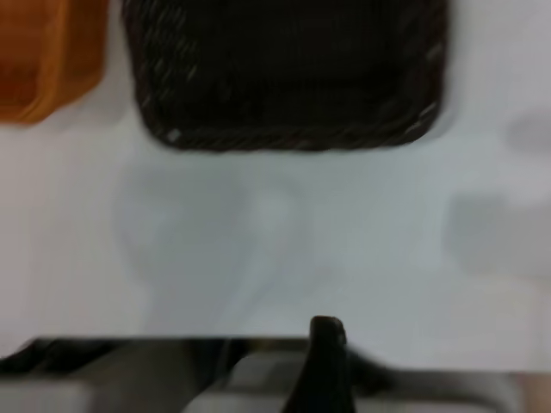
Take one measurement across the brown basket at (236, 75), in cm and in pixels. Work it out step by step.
Actual span ≈ 21.8 cm
Opposite edges: (134, 75), (442, 75)
Span in pixels = 442 - 134 = 308 px
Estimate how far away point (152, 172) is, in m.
0.488
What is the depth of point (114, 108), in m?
0.496
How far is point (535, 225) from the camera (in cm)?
36.7
